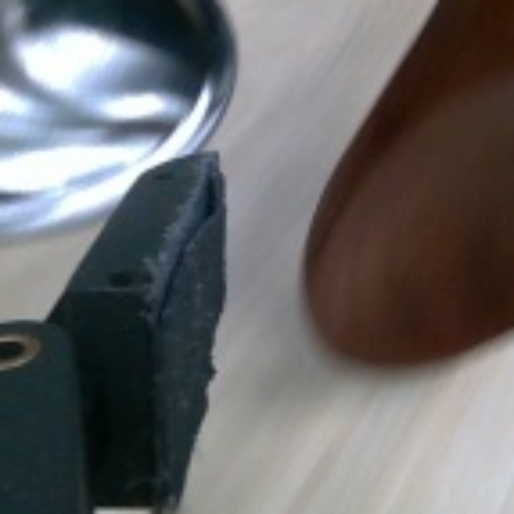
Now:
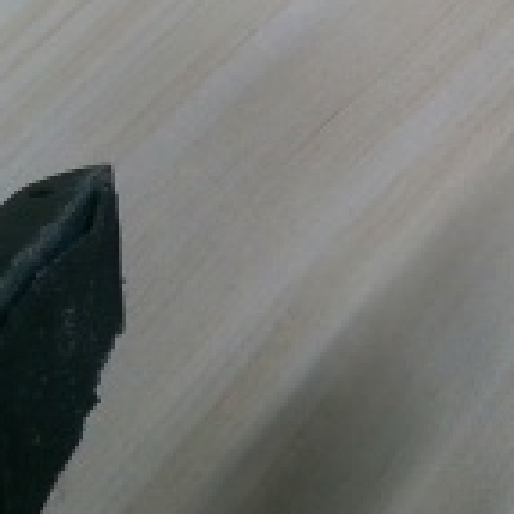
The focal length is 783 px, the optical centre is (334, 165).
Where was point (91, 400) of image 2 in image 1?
on the gripper
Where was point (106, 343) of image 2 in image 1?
on the gripper
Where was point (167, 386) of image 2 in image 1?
out of view
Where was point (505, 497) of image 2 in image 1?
out of view
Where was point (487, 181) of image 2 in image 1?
out of view
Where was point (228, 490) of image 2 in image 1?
out of view
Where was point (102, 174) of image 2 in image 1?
on the gripper
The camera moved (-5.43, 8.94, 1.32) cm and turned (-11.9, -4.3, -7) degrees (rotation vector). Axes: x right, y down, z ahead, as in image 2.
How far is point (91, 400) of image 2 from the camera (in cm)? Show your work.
In image 1: it moves with the camera, so can't triangulate
Estimated depth: about 8.6 cm
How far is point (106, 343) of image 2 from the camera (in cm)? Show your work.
In image 1: it moves with the camera, so can't triangulate
Estimated depth: about 9.0 cm
